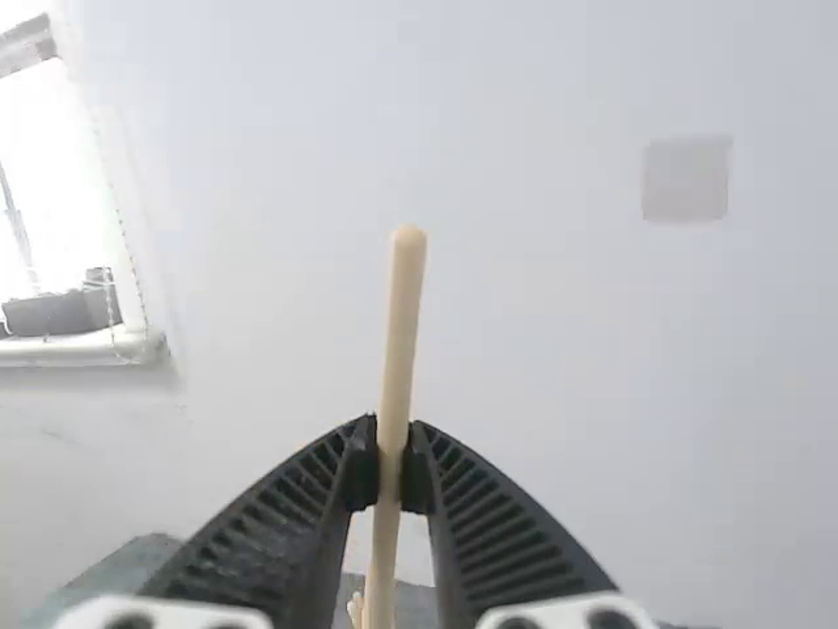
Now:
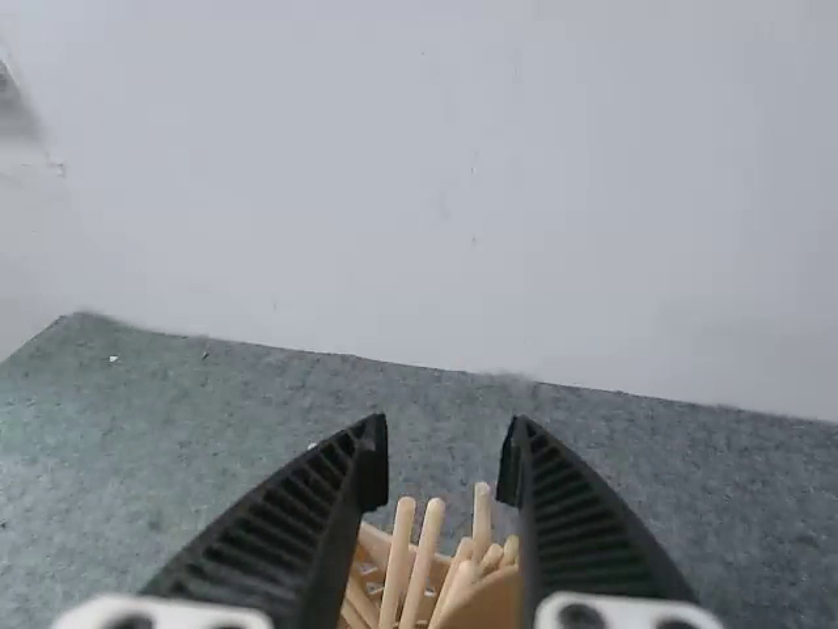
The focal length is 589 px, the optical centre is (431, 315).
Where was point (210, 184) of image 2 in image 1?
[295, 421]
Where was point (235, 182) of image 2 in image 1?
[314, 420]
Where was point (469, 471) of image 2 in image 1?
out of view
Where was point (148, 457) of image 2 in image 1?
out of view
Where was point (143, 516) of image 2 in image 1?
out of view
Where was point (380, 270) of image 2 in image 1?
hidden
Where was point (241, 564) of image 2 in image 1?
on the gripper
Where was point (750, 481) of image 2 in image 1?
out of view
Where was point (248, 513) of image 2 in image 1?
on the gripper
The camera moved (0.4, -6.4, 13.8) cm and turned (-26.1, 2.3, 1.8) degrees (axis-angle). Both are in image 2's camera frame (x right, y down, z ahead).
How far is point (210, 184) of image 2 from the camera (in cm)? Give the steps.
In image 1: (295, 421)
Lens distortion: small
Corrected for the turn = (295, 421) rotated by (26.1, -2.3, -1.8) degrees = (265, 152)
Shift in x = 265 - 210 = 55 px
Pixels from centre = 265 - 431 = -166 px
Depth = (focal length * move right - pixels from centre * move ahead) / shift = (589 * 0.4 - (-166) * 13.8) / 55 = (235.6 - (-2290.8)) / 55 = 2526.4 / 55 = 45.9 cm
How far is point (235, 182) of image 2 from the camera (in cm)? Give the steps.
In image 1: (314, 420)
Lens distortion: small
Corrected for the turn = (314, 420) rotated by (26.1, -2.3, -1.8) degrees = (285, 150)
Shift in x = 285 - 235 = 50 px
Pixels from centre = 285 - 431 = -146 px
Depth = (focal length * move right - pixels from centre * move ahead) / shift = (589 * 0.4 - (-146) * 13.8) / 50 = (235.6 - (-2014.8)) / 50 = 2250.4 / 50 = 45.0 cm
